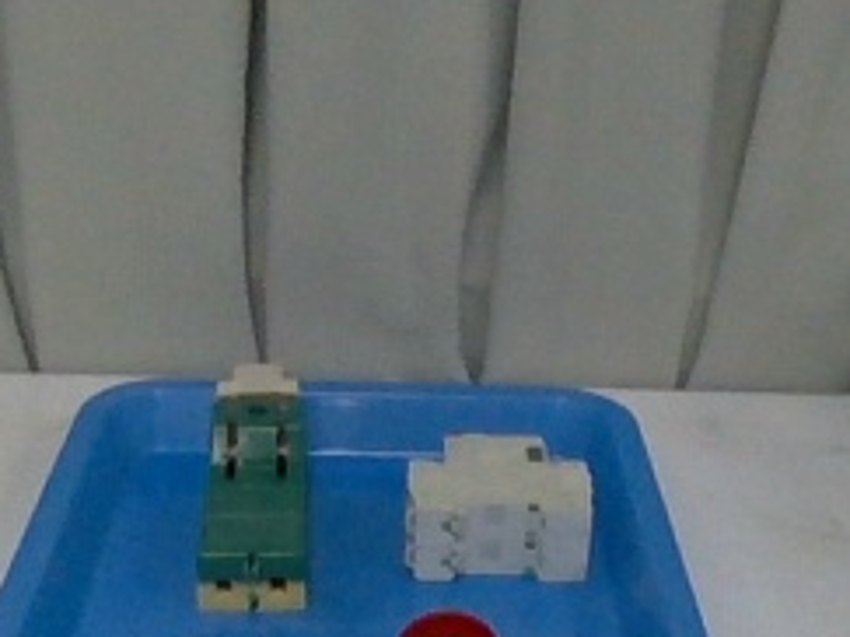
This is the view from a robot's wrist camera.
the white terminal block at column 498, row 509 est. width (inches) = 2.9
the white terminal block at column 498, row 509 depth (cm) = 57.5
